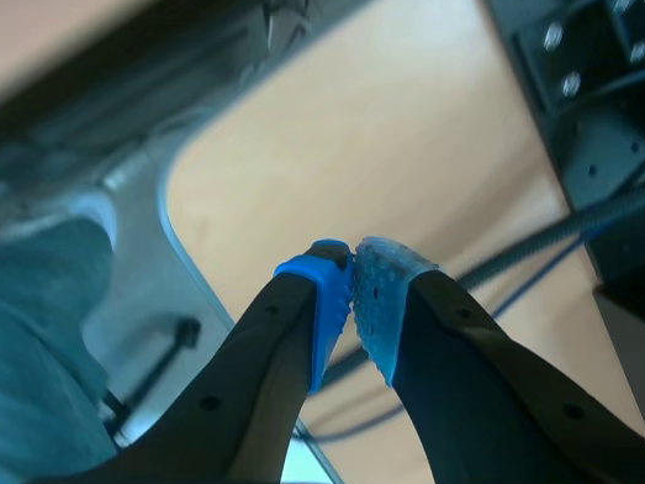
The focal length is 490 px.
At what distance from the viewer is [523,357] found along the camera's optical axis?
77 mm

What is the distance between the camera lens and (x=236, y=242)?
31.3cm

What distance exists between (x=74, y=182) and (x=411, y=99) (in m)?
0.859

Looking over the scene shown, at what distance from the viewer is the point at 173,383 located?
111.3 centimetres

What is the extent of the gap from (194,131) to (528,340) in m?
0.273

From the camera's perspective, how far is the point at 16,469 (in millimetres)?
538

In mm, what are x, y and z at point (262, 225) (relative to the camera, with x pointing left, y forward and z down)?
(39, 312, -11)

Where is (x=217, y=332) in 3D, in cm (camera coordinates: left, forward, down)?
(23.6, 108.3, 20.4)

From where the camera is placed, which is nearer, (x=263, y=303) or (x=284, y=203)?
(x=263, y=303)

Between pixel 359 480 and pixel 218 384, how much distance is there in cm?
34.3

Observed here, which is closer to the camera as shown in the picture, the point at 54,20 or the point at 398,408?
the point at 54,20

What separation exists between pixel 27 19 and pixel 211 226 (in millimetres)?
162

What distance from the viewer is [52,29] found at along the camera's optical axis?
0.920ft

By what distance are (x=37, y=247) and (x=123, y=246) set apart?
11.96 inches

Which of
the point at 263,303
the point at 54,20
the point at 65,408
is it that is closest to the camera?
the point at 263,303

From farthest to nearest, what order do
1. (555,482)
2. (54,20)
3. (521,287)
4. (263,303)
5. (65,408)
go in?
1. (65,408)
2. (521,287)
3. (54,20)
4. (263,303)
5. (555,482)

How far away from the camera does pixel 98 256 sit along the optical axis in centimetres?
88.9

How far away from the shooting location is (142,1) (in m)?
0.291

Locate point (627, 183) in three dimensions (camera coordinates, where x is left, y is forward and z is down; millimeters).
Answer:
(-199, 320, -38)

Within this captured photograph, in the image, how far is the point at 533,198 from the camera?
1.064 feet

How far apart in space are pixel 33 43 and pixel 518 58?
0.289m

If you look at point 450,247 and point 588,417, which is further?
point 450,247

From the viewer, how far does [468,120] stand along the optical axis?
12.06 inches
